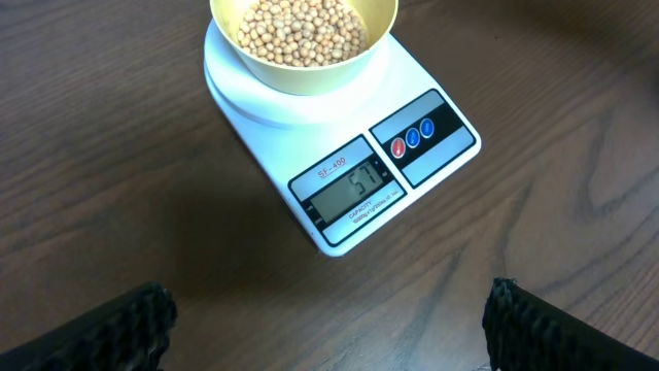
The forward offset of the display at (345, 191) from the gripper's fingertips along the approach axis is 14.0 centimetres.
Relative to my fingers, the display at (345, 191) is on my right.
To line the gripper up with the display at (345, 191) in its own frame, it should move 1.0 centimetres to the right and 3.5 centimetres down.
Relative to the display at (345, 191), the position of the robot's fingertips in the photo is lower.
